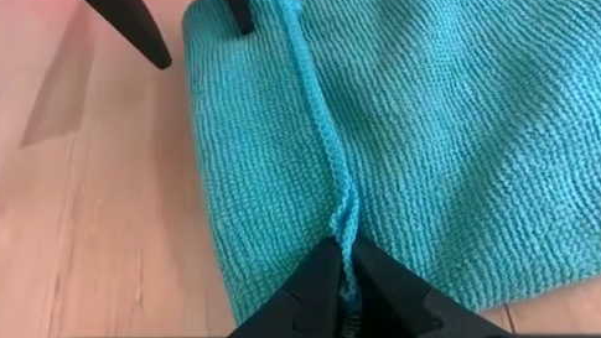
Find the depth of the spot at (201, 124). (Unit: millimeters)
133 millimeters
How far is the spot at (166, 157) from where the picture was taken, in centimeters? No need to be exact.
16 centimeters
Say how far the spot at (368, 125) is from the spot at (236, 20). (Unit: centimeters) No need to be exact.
6 centimeters
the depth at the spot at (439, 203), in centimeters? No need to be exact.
11 centimeters
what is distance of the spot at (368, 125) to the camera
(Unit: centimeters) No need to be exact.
12 centimeters
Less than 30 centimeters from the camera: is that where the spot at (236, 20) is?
yes
